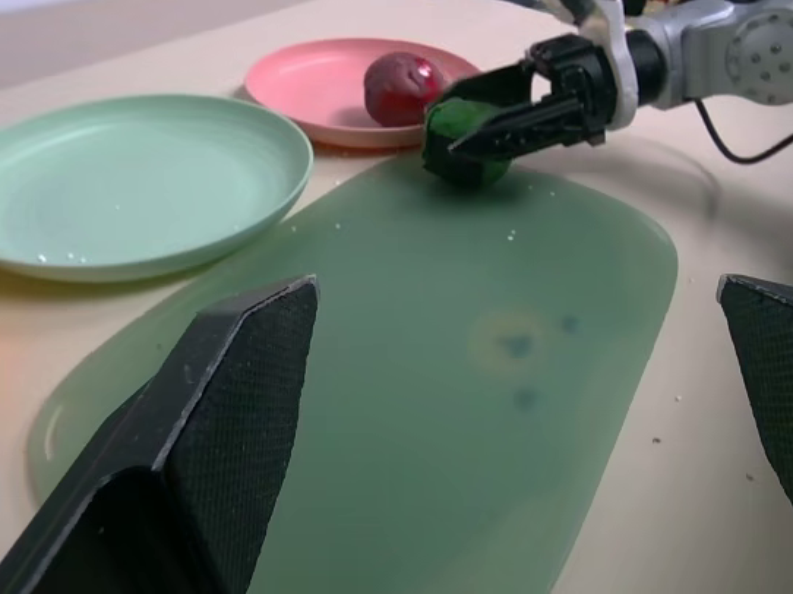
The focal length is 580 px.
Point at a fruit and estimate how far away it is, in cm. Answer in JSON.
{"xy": [403, 82], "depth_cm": 40.2}
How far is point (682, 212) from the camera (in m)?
0.378
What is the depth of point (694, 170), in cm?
42.7
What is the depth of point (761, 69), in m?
0.338
